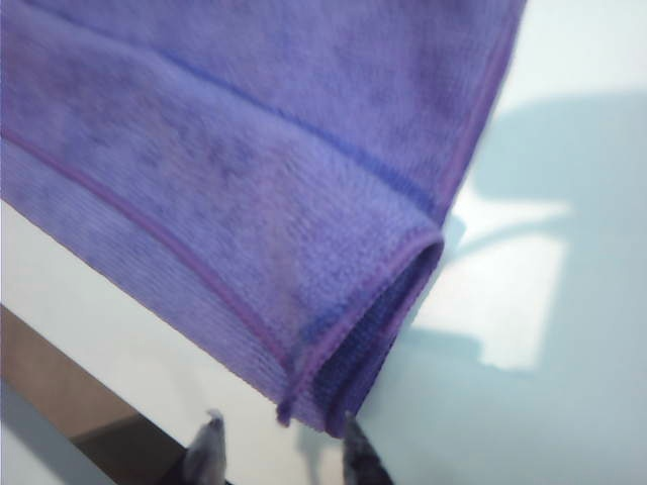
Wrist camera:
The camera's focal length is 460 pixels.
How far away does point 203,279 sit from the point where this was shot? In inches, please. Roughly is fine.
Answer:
6 in.
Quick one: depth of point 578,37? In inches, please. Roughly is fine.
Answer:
5 in.
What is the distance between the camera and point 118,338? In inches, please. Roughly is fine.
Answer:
8 in.
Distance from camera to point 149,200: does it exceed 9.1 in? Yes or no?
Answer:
No.
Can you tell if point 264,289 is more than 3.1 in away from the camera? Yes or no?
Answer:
Yes.
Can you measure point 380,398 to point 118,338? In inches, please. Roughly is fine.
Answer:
5 in.
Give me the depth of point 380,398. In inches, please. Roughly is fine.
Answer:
6 in.
